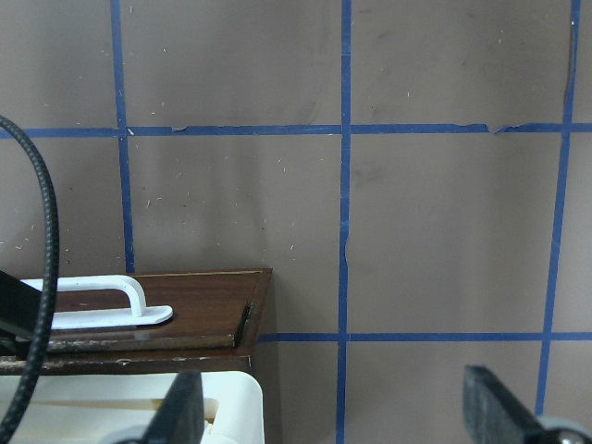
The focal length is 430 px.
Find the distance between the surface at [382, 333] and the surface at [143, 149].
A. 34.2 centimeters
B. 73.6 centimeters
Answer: A. 34.2 centimeters
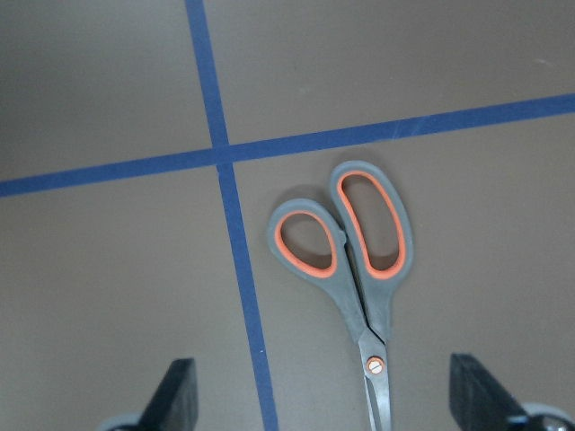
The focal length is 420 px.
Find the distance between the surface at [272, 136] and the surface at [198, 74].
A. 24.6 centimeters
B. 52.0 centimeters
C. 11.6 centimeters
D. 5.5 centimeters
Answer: D. 5.5 centimeters
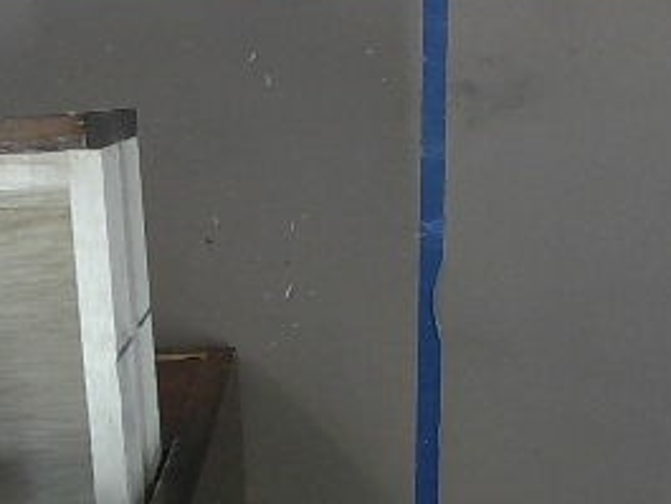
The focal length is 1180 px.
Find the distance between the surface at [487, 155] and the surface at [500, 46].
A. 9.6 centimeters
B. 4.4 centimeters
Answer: B. 4.4 centimeters
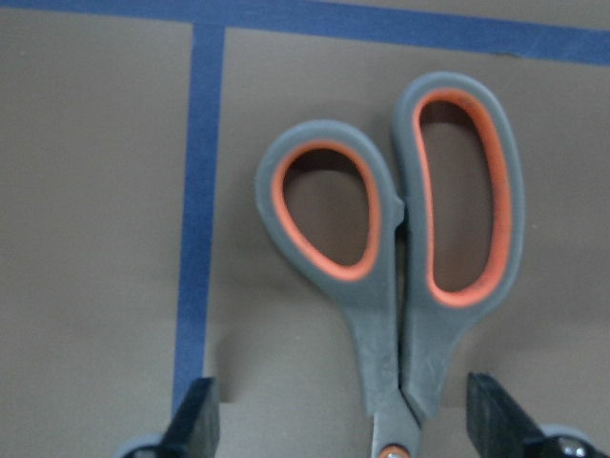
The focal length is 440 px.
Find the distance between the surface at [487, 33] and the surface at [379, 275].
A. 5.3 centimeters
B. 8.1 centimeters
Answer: B. 8.1 centimeters
